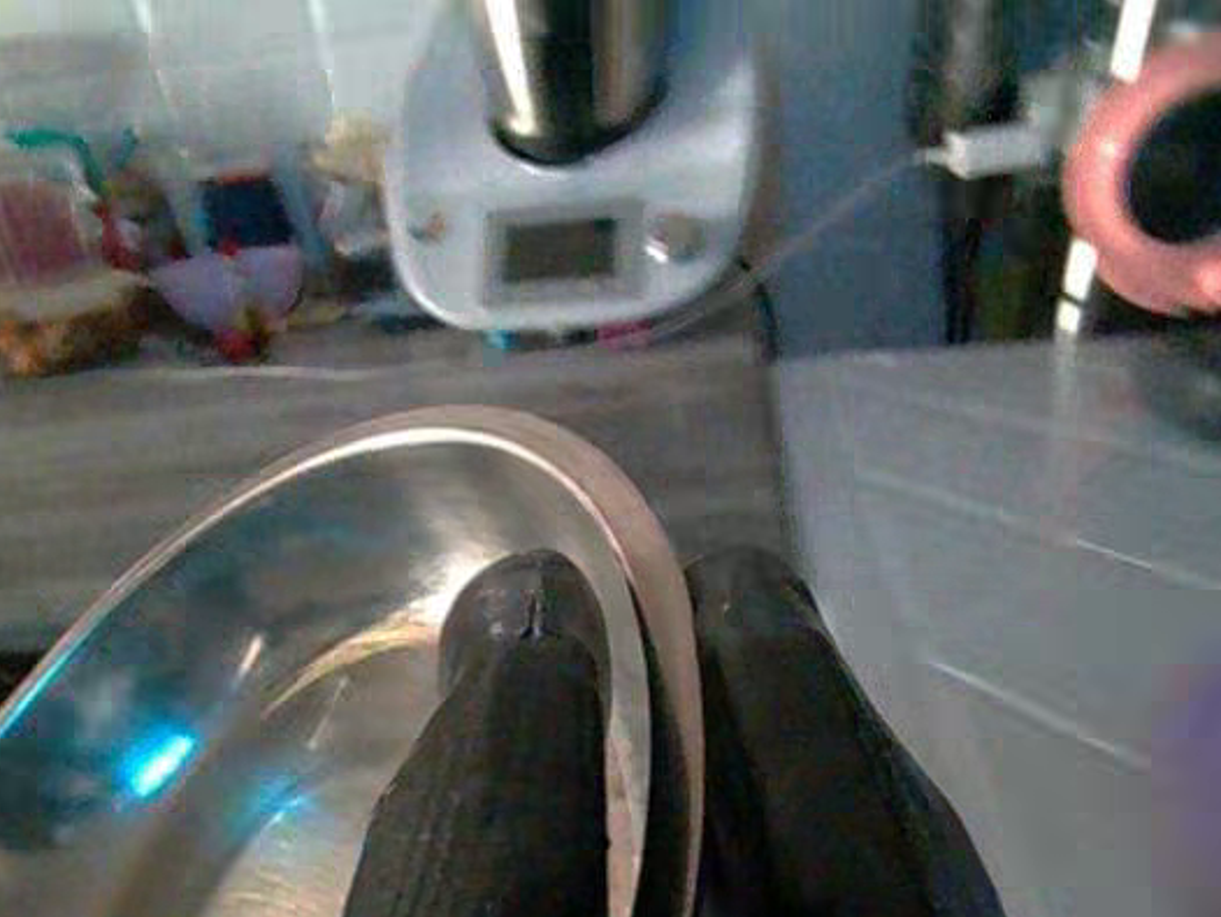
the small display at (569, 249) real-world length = 3 in
